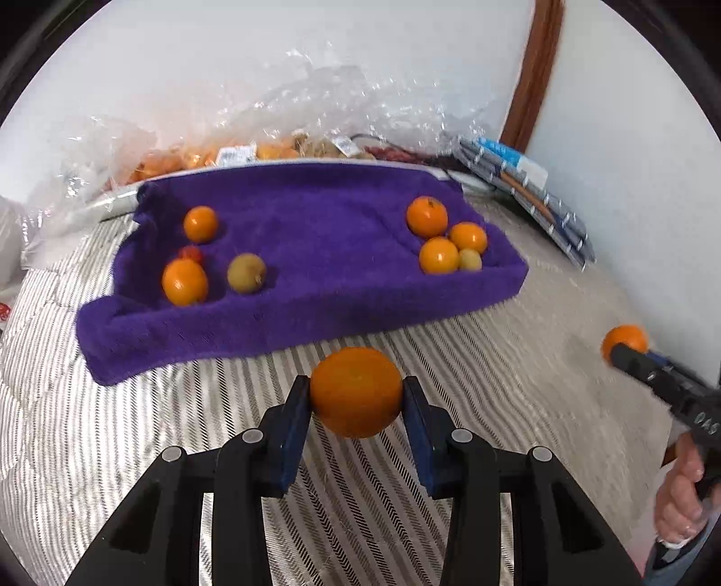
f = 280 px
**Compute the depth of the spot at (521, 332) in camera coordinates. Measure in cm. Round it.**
21 centimeters

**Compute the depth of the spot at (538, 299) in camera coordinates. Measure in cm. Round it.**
25 centimeters

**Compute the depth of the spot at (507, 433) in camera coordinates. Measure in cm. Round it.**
15 centimeters

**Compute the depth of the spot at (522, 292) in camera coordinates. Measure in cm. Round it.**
25 centimeters

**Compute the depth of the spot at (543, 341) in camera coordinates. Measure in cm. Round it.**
21 centimeters

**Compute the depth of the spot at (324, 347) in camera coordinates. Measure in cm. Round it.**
17 centimeters

